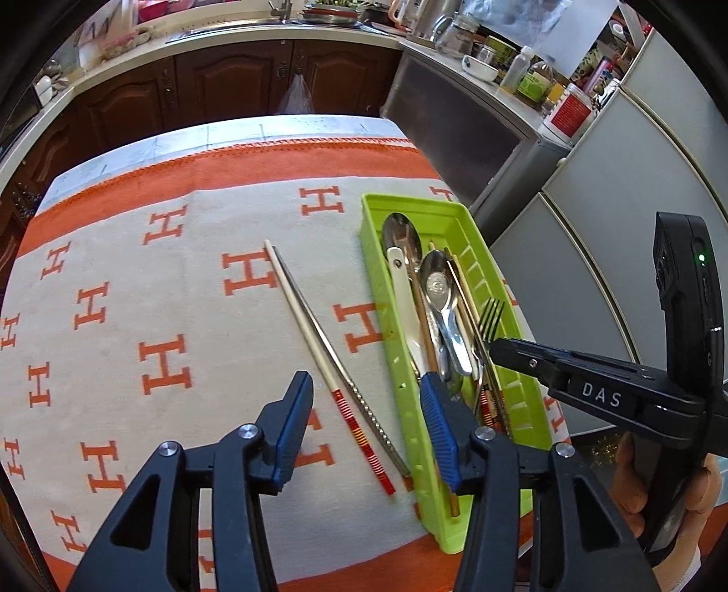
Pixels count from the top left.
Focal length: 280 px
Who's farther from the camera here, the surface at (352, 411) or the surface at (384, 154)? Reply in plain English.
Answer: The surface at (384, 154) is the more distant one.
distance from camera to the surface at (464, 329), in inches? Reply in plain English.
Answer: It's 9.5in away.
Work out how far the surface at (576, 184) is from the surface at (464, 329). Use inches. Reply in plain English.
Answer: I get 18.1in.
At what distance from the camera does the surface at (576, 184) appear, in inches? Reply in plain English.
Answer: Estimated at 15.7in.
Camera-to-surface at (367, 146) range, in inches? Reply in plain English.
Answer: About 14.2in from the camera.
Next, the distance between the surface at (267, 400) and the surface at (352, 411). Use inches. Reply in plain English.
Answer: Roughly 2.5in.
